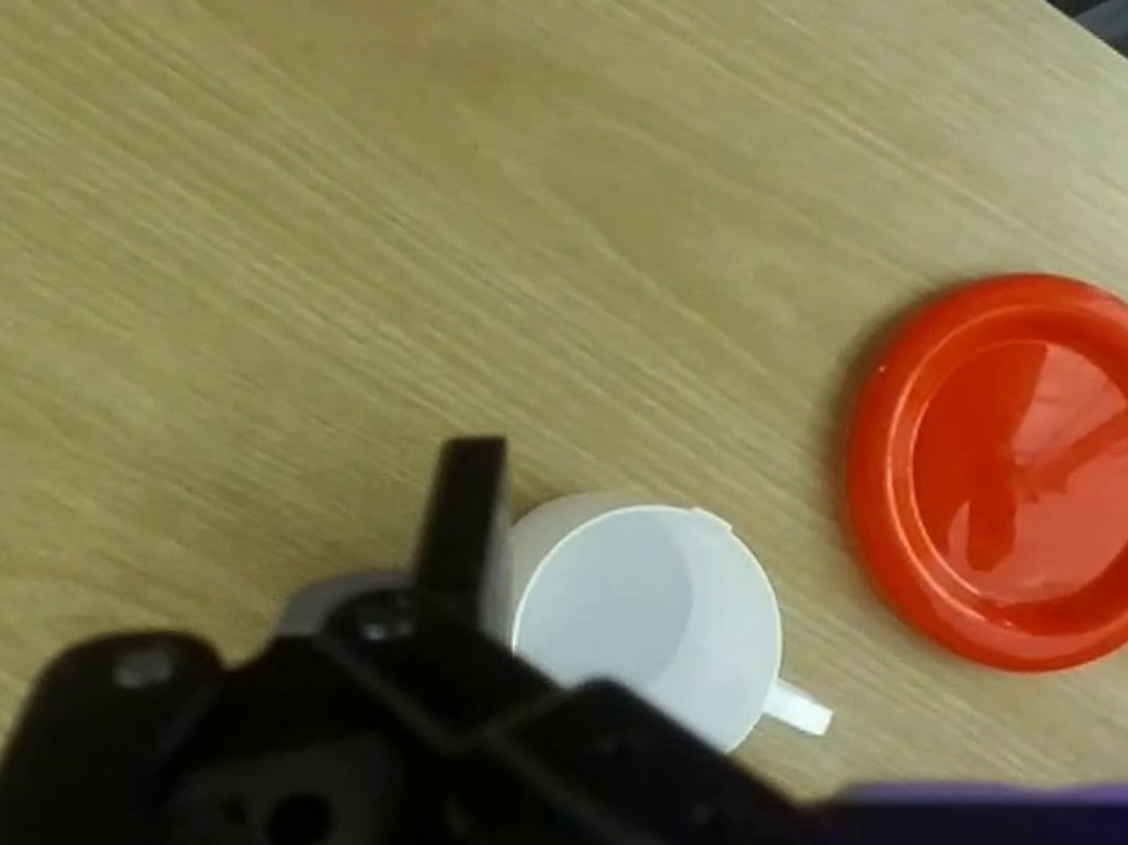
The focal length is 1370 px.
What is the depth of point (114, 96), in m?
0.408
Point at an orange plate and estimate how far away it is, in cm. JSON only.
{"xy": [1028, 431], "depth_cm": 47.1}
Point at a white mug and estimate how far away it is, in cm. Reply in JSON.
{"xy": [629, 594], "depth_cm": 35.8}
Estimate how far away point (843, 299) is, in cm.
46.1
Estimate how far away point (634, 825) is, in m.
0.084
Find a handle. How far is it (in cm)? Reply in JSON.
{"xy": [795, 706], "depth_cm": 37.0}
